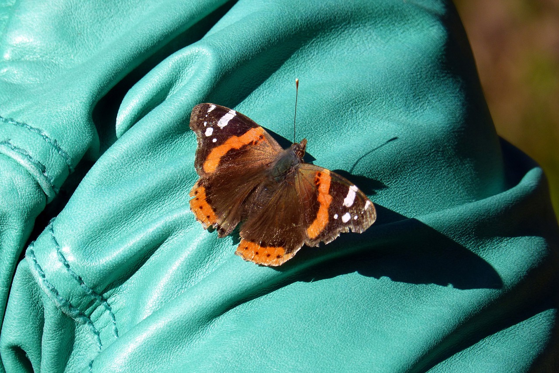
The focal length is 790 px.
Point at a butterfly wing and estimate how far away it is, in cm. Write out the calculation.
Pixel: (302, 214)
Edges: (237, 247), (361, 192)
Size in pixels = sqrt((361 - 237)^2 + (247 - 192)^2) = 136 px
Actual size ≈ 3.5 cm
Distance from the camera = focal length * actual size / size in pixels = 790 * 3.5 / 136 = 20.3 cm
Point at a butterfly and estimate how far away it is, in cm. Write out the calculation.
Pixel: (268, 189)
Edges: (191, 127), (362, 231)
Size in pixels = sqrt((362 - 191)^2 + (231 - 127)^2) = 200 px
Actual size ≈ 5.4 cm
Distance from the camera = focal length * actual size / size in pixels = 790 * 5.4 / 200 = 21.3 cm
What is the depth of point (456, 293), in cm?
20.2
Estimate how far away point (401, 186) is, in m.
0.21
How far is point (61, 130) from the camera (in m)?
0.20
